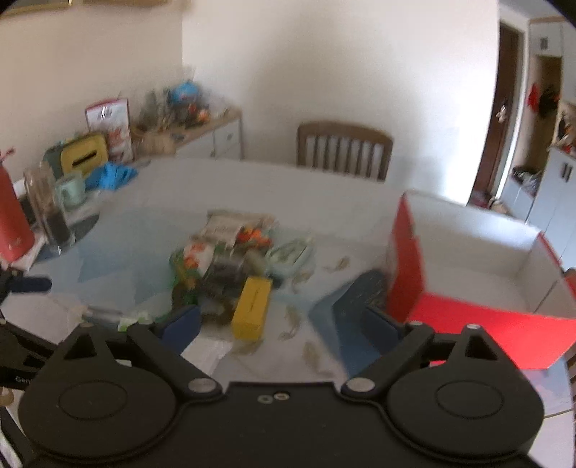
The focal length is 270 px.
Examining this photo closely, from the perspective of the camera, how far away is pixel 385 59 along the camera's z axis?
939 millimetres

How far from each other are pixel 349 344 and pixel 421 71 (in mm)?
1249

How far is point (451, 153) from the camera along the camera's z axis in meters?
1.100

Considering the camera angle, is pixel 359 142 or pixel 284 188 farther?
pixel 359 142

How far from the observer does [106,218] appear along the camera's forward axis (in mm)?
492

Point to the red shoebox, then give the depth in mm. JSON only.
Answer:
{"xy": [468, 252], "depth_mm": 370}

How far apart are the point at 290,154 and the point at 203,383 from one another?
138.8cm

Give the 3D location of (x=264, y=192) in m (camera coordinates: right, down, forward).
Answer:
(-0.040, -0.118, 0.579)

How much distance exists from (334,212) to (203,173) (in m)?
0.369

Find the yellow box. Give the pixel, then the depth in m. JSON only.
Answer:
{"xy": [252, 306], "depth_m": 0.288}

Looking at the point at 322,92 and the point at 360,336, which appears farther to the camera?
the point at 322,92

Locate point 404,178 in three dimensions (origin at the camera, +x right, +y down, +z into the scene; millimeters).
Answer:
(631, -348, 1255)

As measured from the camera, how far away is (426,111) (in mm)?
1023

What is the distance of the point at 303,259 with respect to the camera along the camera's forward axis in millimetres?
388

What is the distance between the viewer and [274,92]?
117.0 cm

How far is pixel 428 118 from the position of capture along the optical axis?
3.421 feet

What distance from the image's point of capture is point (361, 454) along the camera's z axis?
36 mm

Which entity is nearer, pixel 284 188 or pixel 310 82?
pixel 284 188

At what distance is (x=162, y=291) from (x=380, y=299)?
0.971 feet
